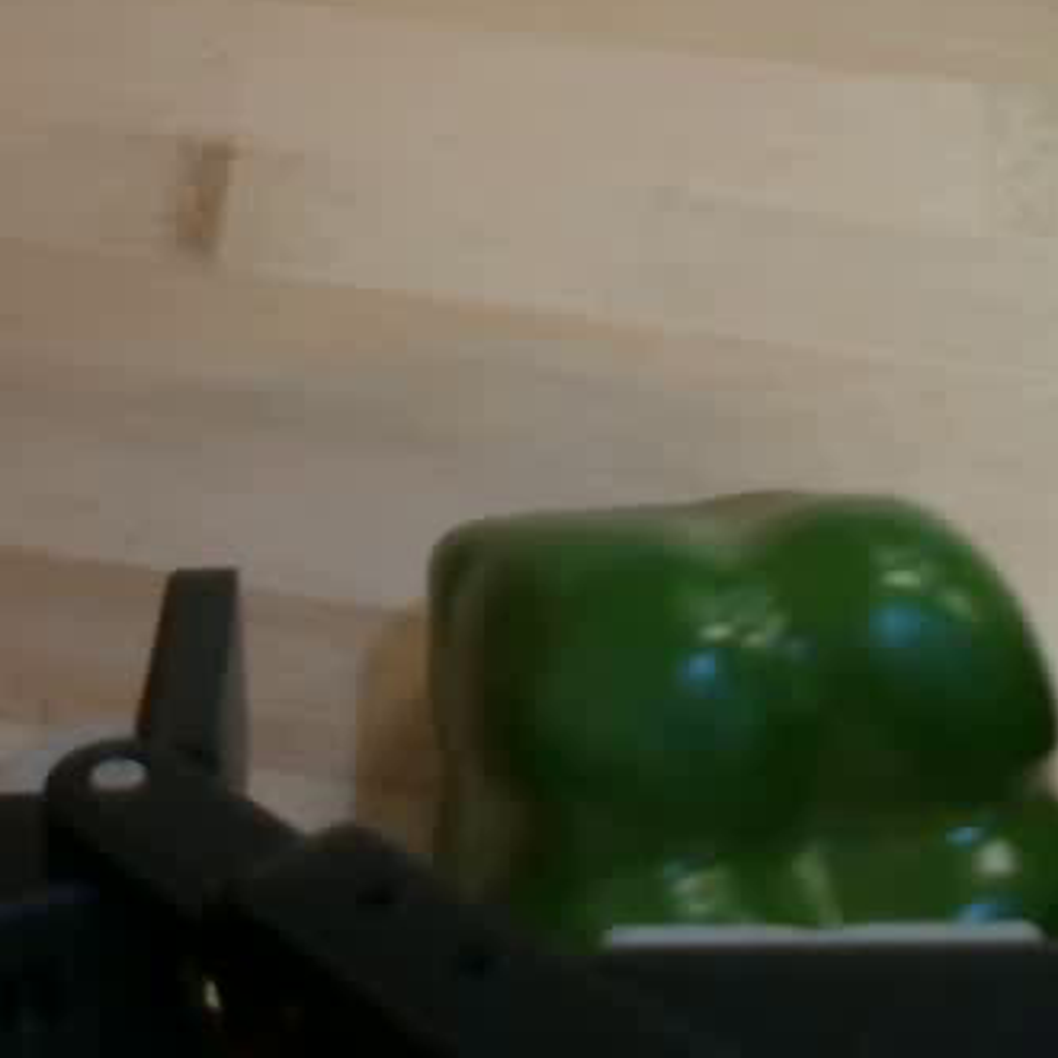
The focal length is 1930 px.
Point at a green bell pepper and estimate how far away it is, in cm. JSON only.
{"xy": [735, 706], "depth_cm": 18.1}
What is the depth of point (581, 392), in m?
0.276
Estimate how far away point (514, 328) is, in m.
0.281
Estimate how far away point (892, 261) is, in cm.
28.0
